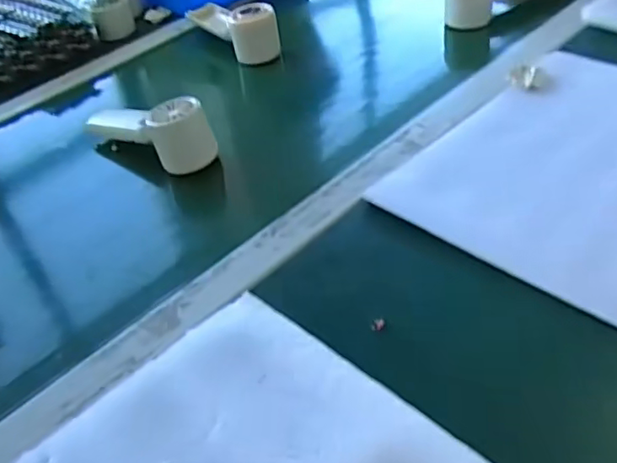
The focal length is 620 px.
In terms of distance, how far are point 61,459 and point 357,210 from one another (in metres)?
0.28

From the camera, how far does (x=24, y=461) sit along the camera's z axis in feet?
1.12

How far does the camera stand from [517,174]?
20.37 inches

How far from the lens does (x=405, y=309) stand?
16.90 inches

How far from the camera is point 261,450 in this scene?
13.09 inches

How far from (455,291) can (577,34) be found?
386 mm

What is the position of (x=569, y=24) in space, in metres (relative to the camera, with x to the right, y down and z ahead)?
(0.290, -0.230, 0.696)

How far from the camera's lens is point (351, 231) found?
492mm

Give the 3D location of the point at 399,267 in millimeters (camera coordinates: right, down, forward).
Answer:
(68, 27, 459)

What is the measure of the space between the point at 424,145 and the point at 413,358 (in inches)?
9.83

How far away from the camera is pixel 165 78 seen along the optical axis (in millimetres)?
982

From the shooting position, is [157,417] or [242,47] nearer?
[157,417]

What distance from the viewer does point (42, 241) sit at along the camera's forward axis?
873 mm

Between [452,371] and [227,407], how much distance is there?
13.5cm

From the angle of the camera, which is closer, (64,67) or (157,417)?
(157,417)

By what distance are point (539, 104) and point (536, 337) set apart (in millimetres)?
278

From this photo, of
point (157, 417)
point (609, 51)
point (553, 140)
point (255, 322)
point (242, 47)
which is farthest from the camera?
point (242, 47)

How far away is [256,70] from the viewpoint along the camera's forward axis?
774 mm

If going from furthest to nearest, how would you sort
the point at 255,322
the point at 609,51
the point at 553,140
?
the point at 609,51 > the point at 553,140 > the point at 255,322

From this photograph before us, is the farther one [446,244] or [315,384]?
[446,244]

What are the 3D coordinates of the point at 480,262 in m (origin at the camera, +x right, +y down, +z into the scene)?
(0.125, 0.023, 0.452)

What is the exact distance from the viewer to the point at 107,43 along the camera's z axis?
0.85 meters

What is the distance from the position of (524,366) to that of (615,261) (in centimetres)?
12.3
